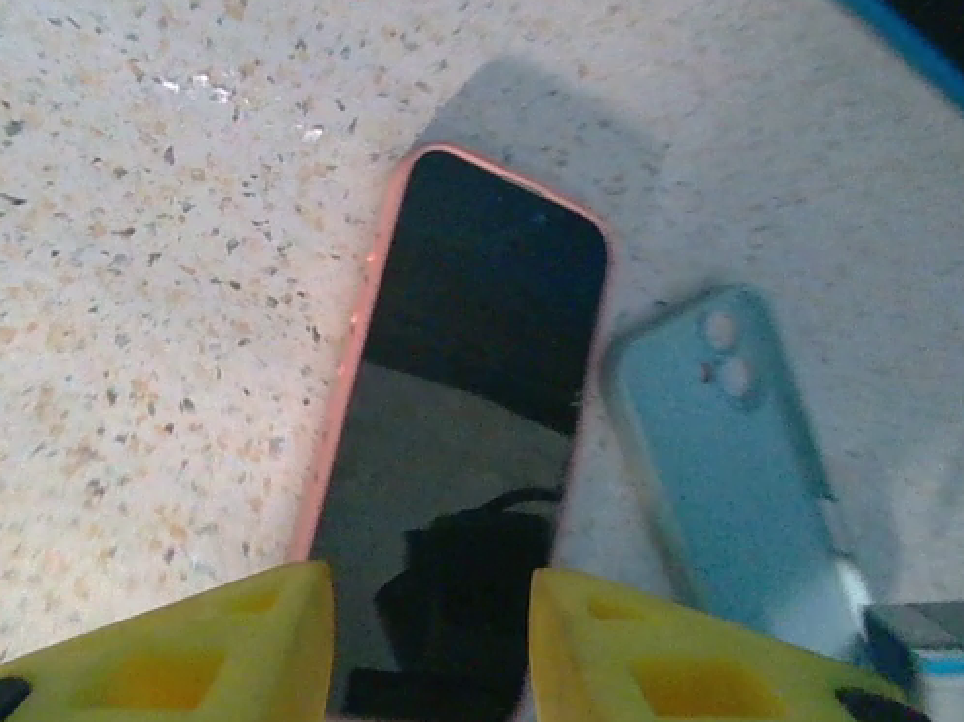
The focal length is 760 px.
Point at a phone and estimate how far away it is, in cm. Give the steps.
Position in the image: (434, 496)
Opposite edges: (385, 721), (501, 168)
Apparent span = √((501 − 385)² + (721 − 168)²) = 565 px
Actual span ≈ 14.8 cm
Depth = focal length × actual span / apparent span = 760 × 14.8 / 565 = 19.9 cm
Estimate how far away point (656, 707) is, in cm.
7.0
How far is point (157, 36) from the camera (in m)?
0.187
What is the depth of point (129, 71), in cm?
18.3
